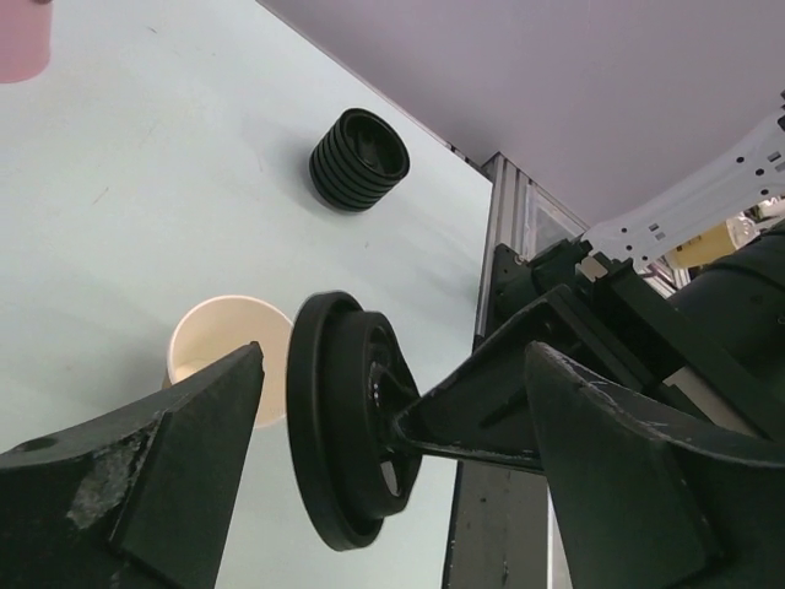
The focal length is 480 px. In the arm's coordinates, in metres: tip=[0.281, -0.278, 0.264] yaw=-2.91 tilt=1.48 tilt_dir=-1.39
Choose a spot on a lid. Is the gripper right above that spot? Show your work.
Lid: pixel (348, 416)
Where the gripper would land: (378, 363)
Gap right in the image ≈ -0.010 m
Gap up in the image ≈ -0.019 m
Image right, in the arm's axes = (cos(yaw), sin(yaw)) = (cos(-2.91), sin(-2.91)) = (-0.973, -0.230)
Image up, in the arm's axes = (-sin(yaw), cos(yaw)) = (0.230, -0.973)
Move = gap right * image right + gap up * image up = -0.010 * (-0.973, -0.230) + (-0.019) * (0.230, -0.973) = (0.005, 0.021) m
Target = tip + move = (0.281, -0.278) + (0.005, 0.021) = (0.286, -0.257) m
Length of the move = sqrt(0.005^2 + 0.021^2) = 0.022 m
Lined up (within 0.02 m)? 0.022 >= 0.02, so no
